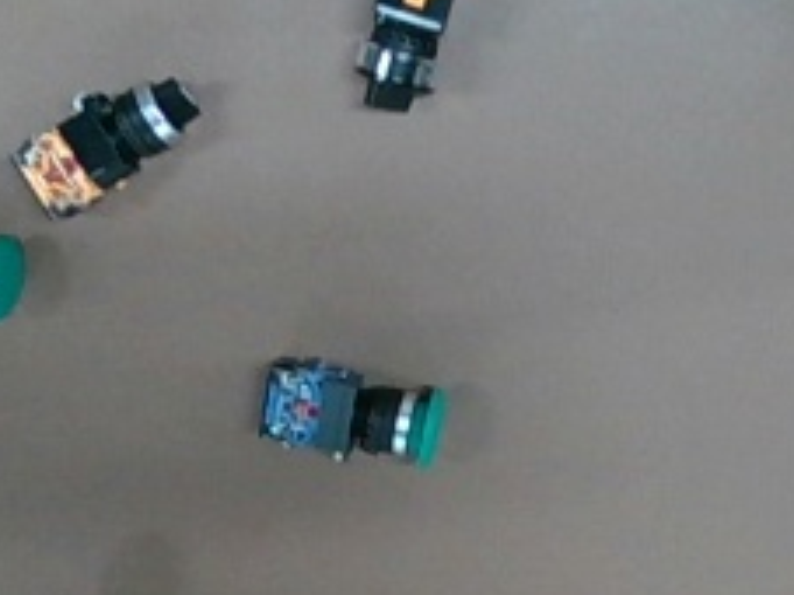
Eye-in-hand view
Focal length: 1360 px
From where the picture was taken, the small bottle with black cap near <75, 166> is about 568 mm away.
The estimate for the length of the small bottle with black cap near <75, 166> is 74 mm.
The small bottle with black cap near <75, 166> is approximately 36 mm in width.
